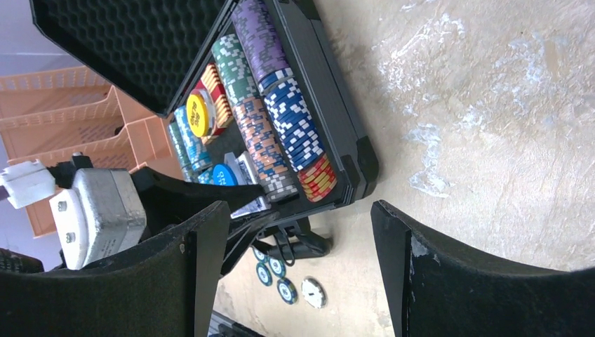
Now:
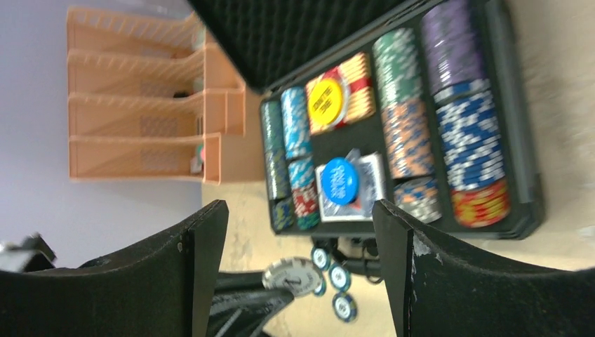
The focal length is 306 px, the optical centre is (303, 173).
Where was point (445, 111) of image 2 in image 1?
[266, 104]
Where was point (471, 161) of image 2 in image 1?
[292, 144]
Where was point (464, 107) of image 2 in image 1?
[274, 98]
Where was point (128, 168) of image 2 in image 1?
hidden
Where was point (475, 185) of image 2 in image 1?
[302, 165]
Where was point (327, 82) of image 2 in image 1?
[192, 97]
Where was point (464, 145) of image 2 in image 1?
[285, 132]
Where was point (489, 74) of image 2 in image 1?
[289, 62]
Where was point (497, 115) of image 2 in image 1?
[303, 98]
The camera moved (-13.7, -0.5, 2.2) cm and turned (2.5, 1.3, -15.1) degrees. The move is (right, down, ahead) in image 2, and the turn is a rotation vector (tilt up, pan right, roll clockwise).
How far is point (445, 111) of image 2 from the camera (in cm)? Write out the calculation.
In image 1: (266, 104)
Lens distortion: small
With the camera's turn undone = (266, 104) rotated by (-2.5, -1.3, 15.1) degrees = (277, 110)
Shift in x = 277 - 445 = -168 px
Pixels from centre = 277 - 303 = -26 px
Depth = (focal length * move right - pixels from centre * move ahead) / shift = (306 * (-13.7) - (-26) * 2.2) / (-168) = (-4192.2 - (-57.2)) / (-168) = -4135 / (-168) = 24.6 cm
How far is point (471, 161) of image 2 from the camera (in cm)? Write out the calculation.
In image 1: (292, 144)
Lens distortion: small
With the camera's turn undone = (292, 144) rotated by (-2.5, -1.3, 15.1) degrees = (291, 154)
Shift in x = 291 - 471 = -180 px
Pixels from centre = 291 - 303 = -12 px
Depth = (focal length * move right - pixels from centre * move ahead) / shift = (306 * (-13.7) - (-12) * 2.2) / (-180) = (-4192.2 - (-26.4)) / (-180) = -4165.8 / (-180) = 23.1 cm
